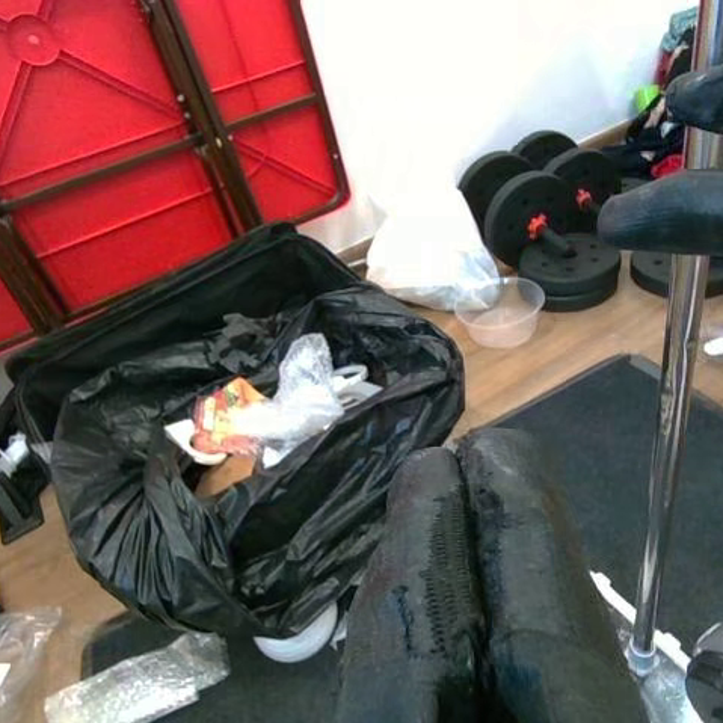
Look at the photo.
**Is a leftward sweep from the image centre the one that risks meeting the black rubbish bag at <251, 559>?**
yes

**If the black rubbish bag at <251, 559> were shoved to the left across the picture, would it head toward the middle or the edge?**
the edge

